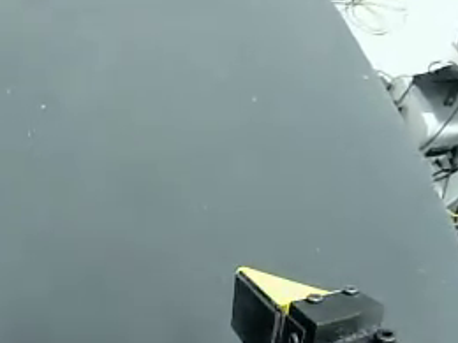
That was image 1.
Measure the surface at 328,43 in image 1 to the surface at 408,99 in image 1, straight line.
Around 0.831 meters.
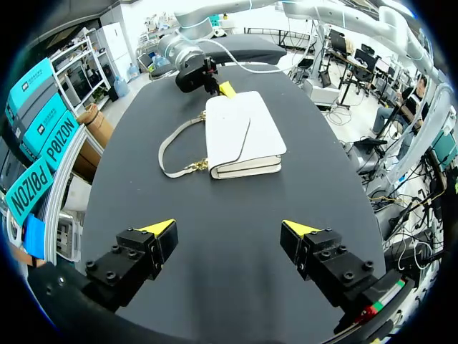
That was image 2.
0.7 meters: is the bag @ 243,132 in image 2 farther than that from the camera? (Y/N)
N
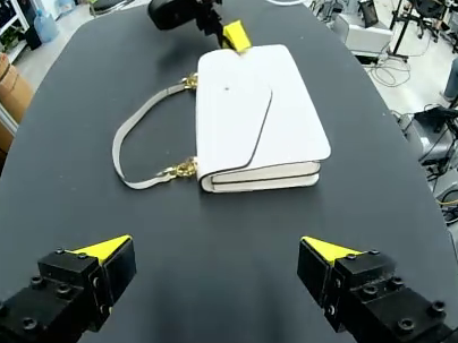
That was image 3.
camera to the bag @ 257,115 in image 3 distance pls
It's about 0.247 meters away.
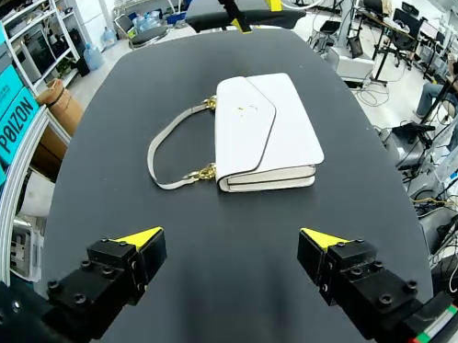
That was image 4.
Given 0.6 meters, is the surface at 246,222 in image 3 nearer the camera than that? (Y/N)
Y
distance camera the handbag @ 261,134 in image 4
Around 0.243 meters.
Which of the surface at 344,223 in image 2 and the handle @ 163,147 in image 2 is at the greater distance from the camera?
The handle @ 163,147 in image 2 is the farther one.
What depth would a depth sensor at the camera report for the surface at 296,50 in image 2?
It's roughly 3.305 meters from the lens.
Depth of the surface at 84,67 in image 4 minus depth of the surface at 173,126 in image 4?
1.975 meters behind.
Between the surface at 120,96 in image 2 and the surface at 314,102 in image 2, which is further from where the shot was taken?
That's the surface at 120,96 in image 2.
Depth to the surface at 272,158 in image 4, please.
Maybe 0.224 meters.
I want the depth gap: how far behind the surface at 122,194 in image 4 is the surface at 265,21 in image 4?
0.573 meters, approximately.
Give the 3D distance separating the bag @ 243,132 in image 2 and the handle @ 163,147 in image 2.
Straight line: 0.197 meters.
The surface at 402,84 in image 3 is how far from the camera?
Close to 1.487 meters.
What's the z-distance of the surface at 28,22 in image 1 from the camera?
Around 0.325 meters.
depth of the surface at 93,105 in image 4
The camera is 0.431 meters from the surface at 93,105 in image 4.
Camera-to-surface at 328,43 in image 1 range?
0.391 meters or so.
